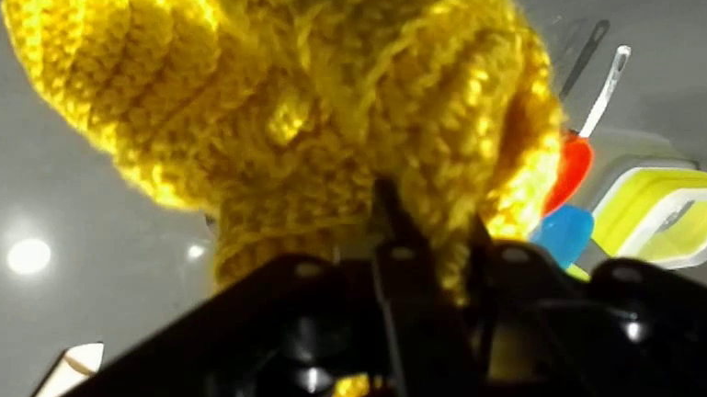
I want to know how far the spot at (402, 181) is from the camera.
A) 0.32 meters B) 0.03 meters C) 0.15 meters D) 0.07 meters
C)
how far away is the spot at (107, 355) from the camera in this shot
A) 1.11 meters B) 0.74 meters C) 0.50 meters D) 1.66 meters
C)
Depth estimate for the spot at (310, 324), please.
A) 0.12 meters B) 0.04 meters C) 0.07 meters D) 0.21 meters
A)
Is the spot at (53, 140) set back farther from the camera than the spot at (454, 255)?
A) Yes B) No
A)
